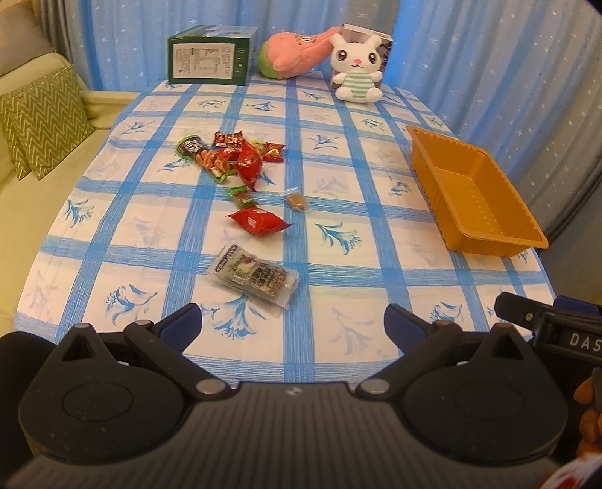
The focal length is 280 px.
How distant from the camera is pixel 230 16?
29.75 inches

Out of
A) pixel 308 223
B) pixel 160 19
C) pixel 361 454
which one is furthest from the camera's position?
pixel 160 19

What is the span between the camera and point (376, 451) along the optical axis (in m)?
0.04

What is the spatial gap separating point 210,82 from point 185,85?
66mm

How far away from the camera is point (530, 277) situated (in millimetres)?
357

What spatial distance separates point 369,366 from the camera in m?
0.25

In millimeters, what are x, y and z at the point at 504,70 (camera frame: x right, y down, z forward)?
(728, -580, 629)

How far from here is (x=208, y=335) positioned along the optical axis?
9.69 inches

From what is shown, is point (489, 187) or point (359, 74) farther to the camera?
point (359, 74)

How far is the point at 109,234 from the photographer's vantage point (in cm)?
29.4

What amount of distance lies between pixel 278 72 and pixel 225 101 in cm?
19.7

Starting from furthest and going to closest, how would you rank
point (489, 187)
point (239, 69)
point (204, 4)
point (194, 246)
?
1. point (204, 4)
2. point (239, 69)
3. point (489, 187)
4. point (194, 246)

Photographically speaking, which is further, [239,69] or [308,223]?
[239,69]

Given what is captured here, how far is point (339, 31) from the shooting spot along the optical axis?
1.915ft

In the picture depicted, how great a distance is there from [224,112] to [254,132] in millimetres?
99

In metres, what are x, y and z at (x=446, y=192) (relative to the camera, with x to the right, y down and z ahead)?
(0.211, -0.063, 0.346)

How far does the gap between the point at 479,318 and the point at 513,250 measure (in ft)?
0.48

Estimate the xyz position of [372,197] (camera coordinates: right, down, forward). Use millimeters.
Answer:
(120, -62, 414)

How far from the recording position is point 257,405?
54mm

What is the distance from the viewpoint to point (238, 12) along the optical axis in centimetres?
75.7

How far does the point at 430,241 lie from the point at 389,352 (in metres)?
0.19

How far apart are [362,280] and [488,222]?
313mm

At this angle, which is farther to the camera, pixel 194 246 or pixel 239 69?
pixel 239 69
